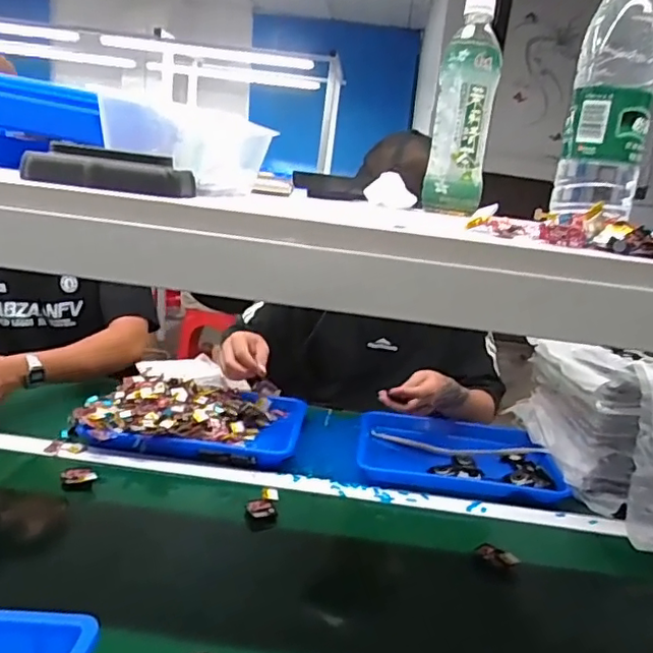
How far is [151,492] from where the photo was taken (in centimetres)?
92.0

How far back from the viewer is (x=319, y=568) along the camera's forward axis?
3.965 feet

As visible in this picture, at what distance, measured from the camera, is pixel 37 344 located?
1.28 meters

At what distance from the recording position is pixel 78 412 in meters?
0.93

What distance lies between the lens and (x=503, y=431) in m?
1.02

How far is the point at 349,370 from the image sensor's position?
115.2 cm

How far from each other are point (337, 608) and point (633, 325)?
790mm

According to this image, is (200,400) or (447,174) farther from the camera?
(200,400)

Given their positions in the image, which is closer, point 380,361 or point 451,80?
point 451,80

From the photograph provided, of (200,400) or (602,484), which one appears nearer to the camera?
(602,484)

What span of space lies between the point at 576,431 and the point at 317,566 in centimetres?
63.5

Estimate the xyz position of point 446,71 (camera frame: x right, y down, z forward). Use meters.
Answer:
(0.121, -0.256, 0.610)

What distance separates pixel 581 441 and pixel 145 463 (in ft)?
2.03

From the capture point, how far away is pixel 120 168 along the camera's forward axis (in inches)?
15.97

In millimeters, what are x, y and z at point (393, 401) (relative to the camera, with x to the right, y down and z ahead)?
(102, 114, 909)

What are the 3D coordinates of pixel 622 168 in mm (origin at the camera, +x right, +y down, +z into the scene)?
(222, -118, 444)

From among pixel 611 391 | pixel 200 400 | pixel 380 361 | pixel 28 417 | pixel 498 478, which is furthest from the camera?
pixel 28 417

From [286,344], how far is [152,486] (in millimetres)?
369

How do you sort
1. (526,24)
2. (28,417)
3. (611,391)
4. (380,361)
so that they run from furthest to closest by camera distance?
(526,24) > (28,417) > (380,361) > (611,391)

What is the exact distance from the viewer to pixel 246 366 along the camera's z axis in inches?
37.36

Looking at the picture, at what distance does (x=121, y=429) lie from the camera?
888 millimetres

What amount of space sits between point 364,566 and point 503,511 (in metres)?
0.43

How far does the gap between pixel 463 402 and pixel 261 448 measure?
13.54 inches
